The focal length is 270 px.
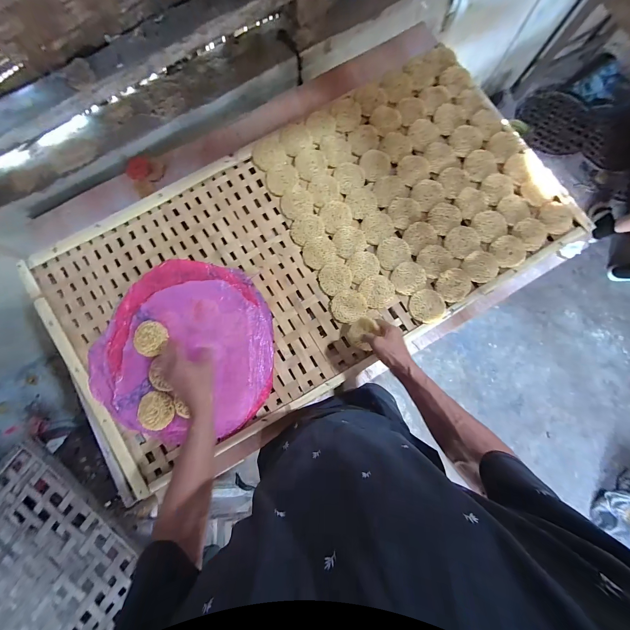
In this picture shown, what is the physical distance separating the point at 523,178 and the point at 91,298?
3.462 ft

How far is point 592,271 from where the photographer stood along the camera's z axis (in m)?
1.32

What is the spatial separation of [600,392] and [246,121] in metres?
1.82

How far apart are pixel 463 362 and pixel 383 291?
0.93m

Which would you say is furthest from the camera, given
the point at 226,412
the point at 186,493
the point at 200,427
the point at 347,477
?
the point at 226,412

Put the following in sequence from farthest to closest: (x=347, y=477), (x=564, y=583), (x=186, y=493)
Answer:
(x=186, y=493)
(x=347, y=477)
(x=564, y=583)

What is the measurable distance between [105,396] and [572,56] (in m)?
2.47

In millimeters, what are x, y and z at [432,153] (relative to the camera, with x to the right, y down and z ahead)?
(290, -397, 669)

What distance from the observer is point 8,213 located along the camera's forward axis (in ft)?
2.21

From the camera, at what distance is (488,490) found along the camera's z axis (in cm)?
34.0

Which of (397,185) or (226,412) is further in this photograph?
(397,185)

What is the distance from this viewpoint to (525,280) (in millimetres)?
657

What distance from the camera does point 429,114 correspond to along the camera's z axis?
0.67 metres

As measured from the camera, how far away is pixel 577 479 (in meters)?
1.18

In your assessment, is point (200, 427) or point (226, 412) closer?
point (200, 427)

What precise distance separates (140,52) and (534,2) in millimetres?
1347

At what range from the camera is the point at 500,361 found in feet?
4.27

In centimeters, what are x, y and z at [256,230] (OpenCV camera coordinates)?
(-14.3, -20.6, 66.2)

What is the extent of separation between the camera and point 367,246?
65.0cm

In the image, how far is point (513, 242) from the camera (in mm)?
629

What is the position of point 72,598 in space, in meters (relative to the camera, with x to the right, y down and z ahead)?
(-0.551, 0.645, 0.618)

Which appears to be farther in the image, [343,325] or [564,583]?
[343,325]

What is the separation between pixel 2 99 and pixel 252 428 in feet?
2.81
